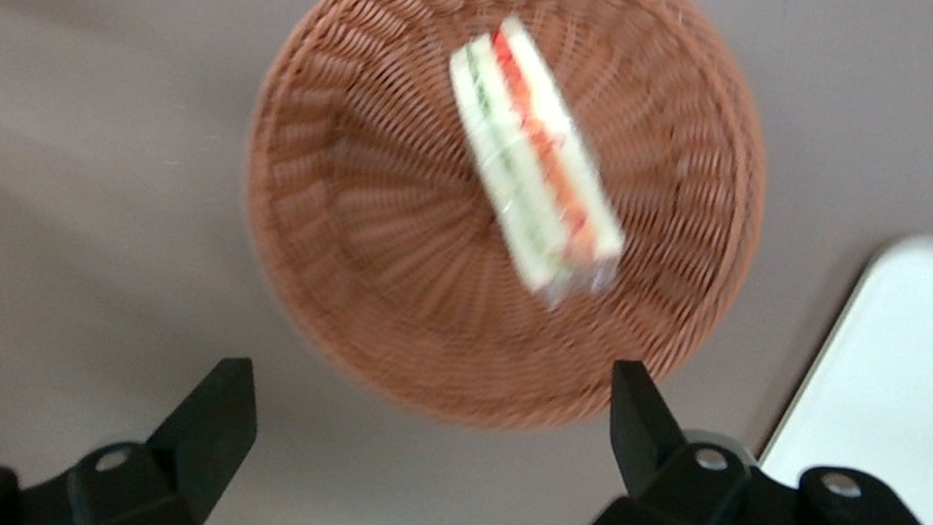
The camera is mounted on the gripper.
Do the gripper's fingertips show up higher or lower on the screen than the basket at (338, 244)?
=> In the shot, the gripper's fingertips appear lower than the basket at (338, 244).
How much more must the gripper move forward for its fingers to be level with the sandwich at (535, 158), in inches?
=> Looks like 5.3 in.
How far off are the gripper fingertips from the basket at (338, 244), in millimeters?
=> I'd put it at 245 mm.
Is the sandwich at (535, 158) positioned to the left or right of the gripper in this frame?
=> Pretty sure it's right.
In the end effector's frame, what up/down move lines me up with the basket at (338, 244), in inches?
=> Shift 1.2 in down.
